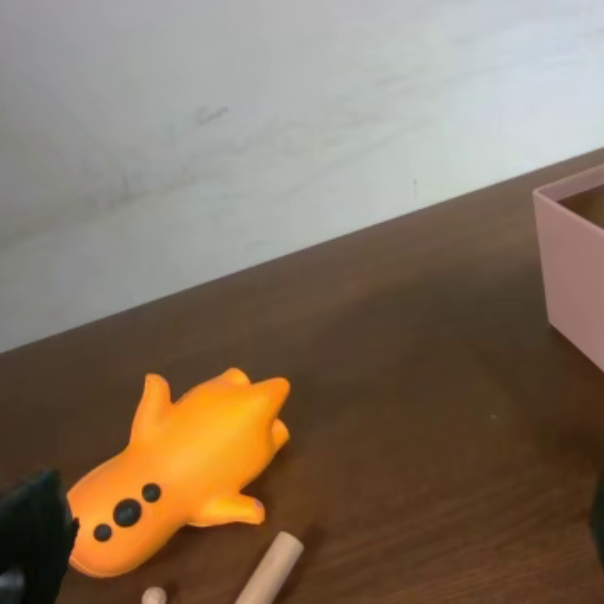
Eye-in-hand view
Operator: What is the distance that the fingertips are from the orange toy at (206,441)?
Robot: 23.1 centimeters
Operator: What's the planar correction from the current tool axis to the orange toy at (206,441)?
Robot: left 7.4 centimeters / down 13.5 centimeters
